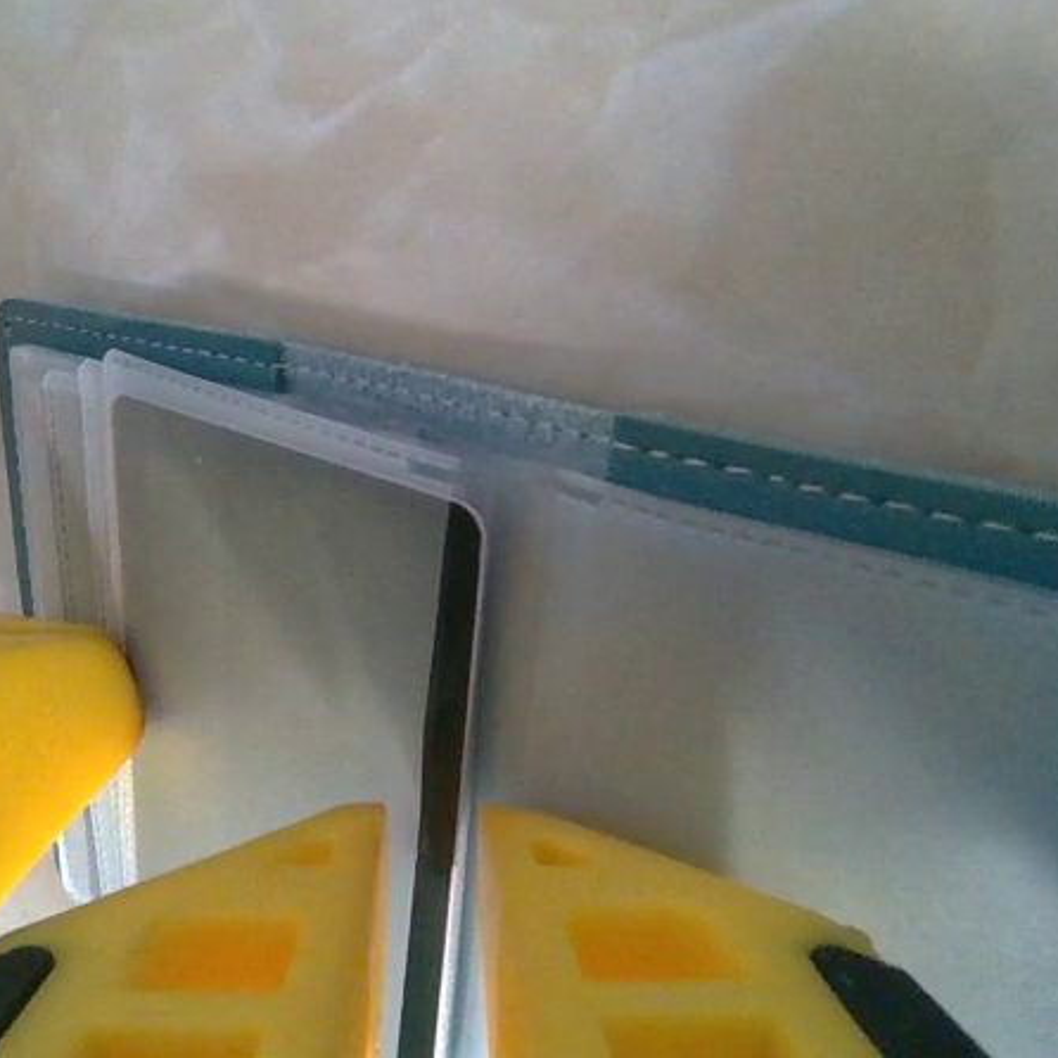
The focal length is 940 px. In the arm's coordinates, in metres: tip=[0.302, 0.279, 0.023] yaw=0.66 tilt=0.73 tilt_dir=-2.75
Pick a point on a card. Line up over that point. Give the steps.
Card: at (300, 655)
Where the gripper would land: (477, 820)
Error right in the picture ~ -0.026 m
Error up in the picture ~ 0.012 m
Picture right, in the arm's axes = (cos(yaw), sin(yaw)) = (cos(0.66), sin(0.66)) = (0.790, 0.613)
Picture up, in the arm's axes = (-sin(yaw), cos(yaw)) = (-0.613, 0.790)
Move = error right * picture right + error up * picture up = -0.026 * (0.790, 0.613) + 0.012 * (-0.613, 0.790) = (-0.028, -0.006) m
New position = tip + move = (0.302, 0.279) + (-0.028, -0.006) = (0.274, 0.273) m
Length of the move = sqrt((-0.028)**2 + (-0.006)**2) = 0.029 m
Lined up to begin with (within 0.02 m)? 0.029 >= 0.02, so no
